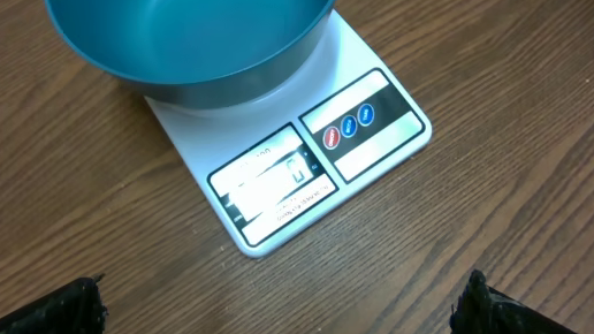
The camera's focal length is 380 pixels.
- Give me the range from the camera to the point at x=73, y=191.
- 26.6 centimeters
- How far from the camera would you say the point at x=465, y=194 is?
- 25.4 centimeters
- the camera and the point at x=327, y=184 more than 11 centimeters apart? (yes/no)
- yes
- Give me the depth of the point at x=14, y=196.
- 26.6 centimeters
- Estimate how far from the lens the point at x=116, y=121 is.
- 28.3 centimeters
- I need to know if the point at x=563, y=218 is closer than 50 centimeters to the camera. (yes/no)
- yes
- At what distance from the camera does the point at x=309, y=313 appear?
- 23.3 centimeters
